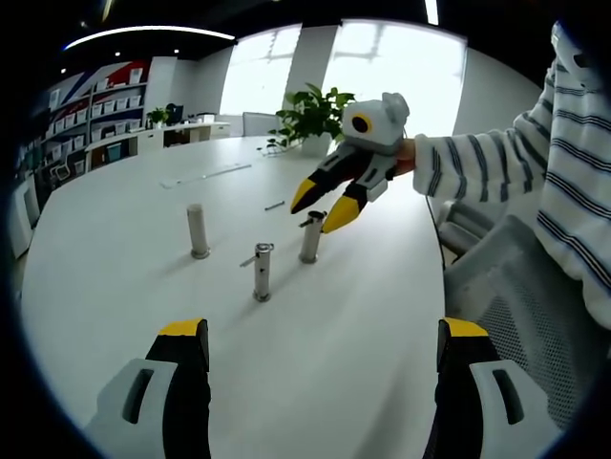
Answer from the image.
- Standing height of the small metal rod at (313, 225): 7 centimetres
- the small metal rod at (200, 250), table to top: 7 centimetres
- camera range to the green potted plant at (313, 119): 80 centimetres
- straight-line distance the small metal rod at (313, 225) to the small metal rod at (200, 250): 14 centimetres
